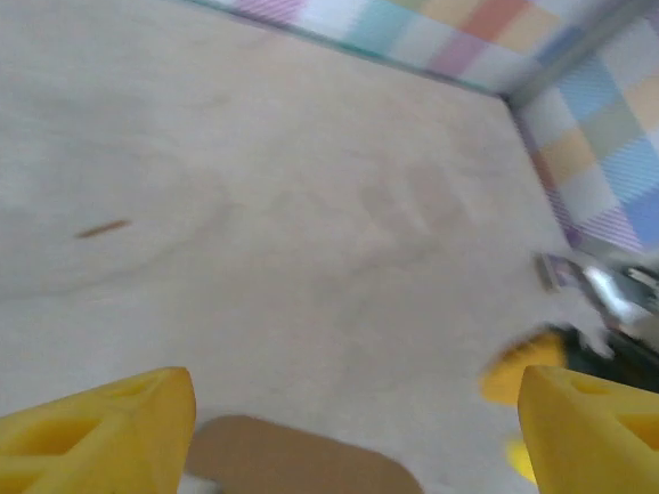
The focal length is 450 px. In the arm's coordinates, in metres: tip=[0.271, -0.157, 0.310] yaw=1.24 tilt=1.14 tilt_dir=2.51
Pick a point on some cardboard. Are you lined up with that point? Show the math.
Cardboard: pixel (249, 454)
Spot straight below the gripper: (117, 484)
Error right in the picture ≈ 0.089 m
Error up in the picture ≈ 0.023 m
Picture right, in the arm's axes = (cos(yaw), sin(yaw)) = (cos(1.24), sin(1.24)) = (0.325, 0.946)
Picture up, in the arm's axes = (-sin(yaw), cos(yaw)) = (-0.946, 0.325)
Move = error right * picture right + error up * picture up = 0.089 * (0.325, 0.946) + 0.023 * (-0.946, 0.325) = (0.007, 0.092) m
Target = tip + move = (0.271, -0.157) + (0.007, 0.092) = (0.278, -0.065) m
Length of the move = sqrt(0.007^2 + 0.092^2) = 0.092 m
Lined up (within 0.02 m)? 0.092 >= 0.02, so no
